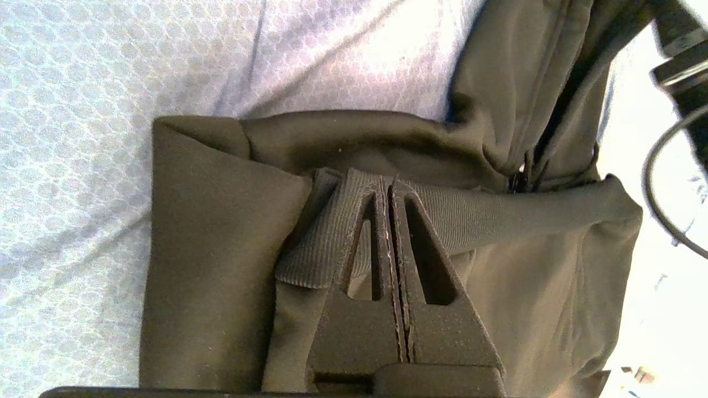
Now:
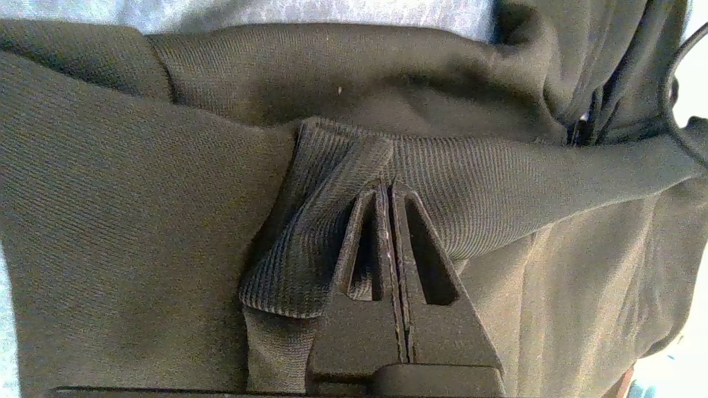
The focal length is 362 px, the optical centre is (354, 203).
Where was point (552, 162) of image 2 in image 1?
[481, 203]
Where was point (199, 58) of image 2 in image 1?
[265, 134]
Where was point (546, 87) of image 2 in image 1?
[485, 150]
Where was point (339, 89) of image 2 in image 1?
[339, 150]
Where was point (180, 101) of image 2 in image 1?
[254, 159]
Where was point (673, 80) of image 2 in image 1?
[595, 145]
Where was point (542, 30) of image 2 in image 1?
[478, 114]
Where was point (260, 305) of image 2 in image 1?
[289, 279]
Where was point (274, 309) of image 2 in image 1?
[298, 282]
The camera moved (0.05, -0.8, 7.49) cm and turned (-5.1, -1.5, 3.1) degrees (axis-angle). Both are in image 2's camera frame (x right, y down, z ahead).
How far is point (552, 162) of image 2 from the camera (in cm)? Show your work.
Match in image 1: (481, 203)
Lens distortion: small
With the camera's turn undone = (481, 203) rotated by (5.1, 1.5, -3.1) degrees = (491, 163)
Shift in x = 491 − 552 = -61 px
Pixels from centre = 491 − 354 = 137 px
Depth = (focal length × move right − pixels from centre × move ahead) / shift = (362 × 0.05 − 137 × 7.49) / (-61) = (18.1 − 1026.13) / (-61) = -1008.03 / (-61) = 16.5 cm
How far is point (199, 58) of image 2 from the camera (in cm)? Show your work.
Match in image 1: (265, 134)
Lens distortion: small
With the camera's turn undone = (265, 134) rotated by (5.1, 1.5, -3.1) degrees = (269, 105)
Shift in x = 269 − 199 = 70 px
Pixels from centre = 269 − 354 = -85 px
Depth = (focal length × move right − pixels from centre × move ahead) / shift = (362 × 0.05 − (-85) × 7.49) / 70 = (18.1 − (-636.65)) / 70 = 654.75 / 70 = 9.4 cm
